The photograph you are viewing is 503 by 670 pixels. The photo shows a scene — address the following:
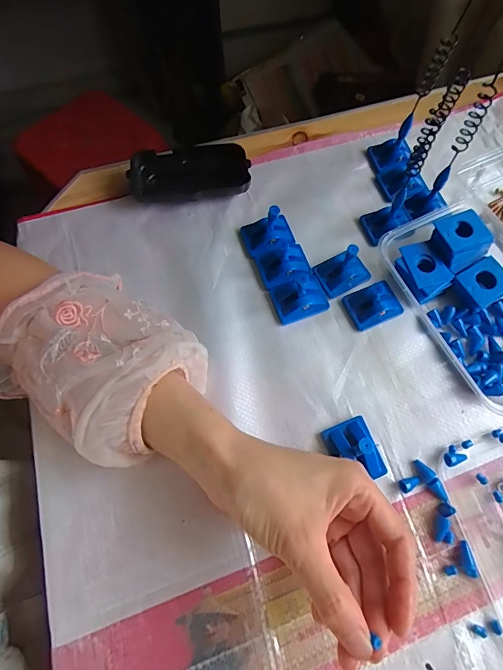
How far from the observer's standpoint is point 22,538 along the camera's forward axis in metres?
0.373

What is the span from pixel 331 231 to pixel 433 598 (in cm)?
28.9

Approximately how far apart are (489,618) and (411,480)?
0.091 m

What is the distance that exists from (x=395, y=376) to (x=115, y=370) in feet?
0.711

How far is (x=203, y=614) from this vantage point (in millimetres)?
296

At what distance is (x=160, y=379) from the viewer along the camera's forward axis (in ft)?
0.928

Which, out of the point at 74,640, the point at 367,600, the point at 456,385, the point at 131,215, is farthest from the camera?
the point at 131,215

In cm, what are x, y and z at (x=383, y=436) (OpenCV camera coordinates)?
(10.2, 7.5, 32.7)

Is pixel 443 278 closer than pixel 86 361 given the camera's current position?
No

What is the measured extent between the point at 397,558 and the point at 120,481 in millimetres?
189

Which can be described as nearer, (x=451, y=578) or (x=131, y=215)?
(x=451, y=578)

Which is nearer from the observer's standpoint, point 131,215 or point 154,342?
point 154,342

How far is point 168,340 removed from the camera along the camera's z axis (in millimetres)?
286

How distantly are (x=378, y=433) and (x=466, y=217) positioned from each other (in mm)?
199

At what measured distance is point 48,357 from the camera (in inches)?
10.42

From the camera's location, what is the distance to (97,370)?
25.9 centimetres

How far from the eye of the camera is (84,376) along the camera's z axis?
259 mm

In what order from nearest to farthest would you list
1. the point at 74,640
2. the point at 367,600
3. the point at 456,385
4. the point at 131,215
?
the point at 367,600
the point at 74,640
the point at 456,385
the point at 131,215

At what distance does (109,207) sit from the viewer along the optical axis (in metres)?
0.398

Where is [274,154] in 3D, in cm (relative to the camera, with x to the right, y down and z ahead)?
(2.4, -19.1, 41.3)

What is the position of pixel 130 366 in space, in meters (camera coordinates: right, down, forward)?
(-0.072, 0.017, 0.262)

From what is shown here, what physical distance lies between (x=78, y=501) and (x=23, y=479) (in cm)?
9.4

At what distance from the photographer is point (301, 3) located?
0.956m
